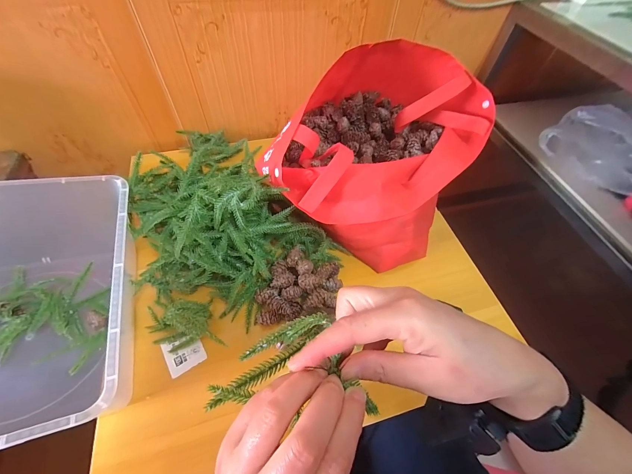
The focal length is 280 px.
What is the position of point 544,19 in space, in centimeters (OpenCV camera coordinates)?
(43.4, -41.3, 52.6)

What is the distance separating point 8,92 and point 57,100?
70 mm

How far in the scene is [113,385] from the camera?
0.814ft

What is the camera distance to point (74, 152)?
59.3 centimetres

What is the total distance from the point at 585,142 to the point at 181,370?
2.686ft

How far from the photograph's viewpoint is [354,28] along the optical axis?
528mm

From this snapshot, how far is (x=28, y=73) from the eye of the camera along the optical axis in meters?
0.471

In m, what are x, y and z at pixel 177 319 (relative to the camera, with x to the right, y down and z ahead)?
(-0.176, 0.104, 0.350)

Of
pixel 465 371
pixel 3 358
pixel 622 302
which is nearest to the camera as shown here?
pixel 465 371

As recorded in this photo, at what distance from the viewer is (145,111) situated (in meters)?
0.561

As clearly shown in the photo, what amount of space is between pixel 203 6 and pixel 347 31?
256mm

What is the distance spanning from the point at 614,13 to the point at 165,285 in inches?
36.47

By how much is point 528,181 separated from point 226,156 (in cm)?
66.8

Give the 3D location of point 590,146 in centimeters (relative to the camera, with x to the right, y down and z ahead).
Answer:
(53.9, -17.7, 54.4)

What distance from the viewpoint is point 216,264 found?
40.5 centimetres

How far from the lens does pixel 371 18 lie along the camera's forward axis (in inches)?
20.46

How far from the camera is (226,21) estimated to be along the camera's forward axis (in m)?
0.471

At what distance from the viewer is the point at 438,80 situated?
0.464 metres

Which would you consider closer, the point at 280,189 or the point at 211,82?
the point at 280,189

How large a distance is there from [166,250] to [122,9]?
0.381 meters

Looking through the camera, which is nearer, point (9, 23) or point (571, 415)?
point (571, 415)

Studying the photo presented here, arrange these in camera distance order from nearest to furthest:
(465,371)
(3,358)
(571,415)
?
(465,371)
(571,415)
(3,358)

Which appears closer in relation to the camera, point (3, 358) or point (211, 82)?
point (3, 358)
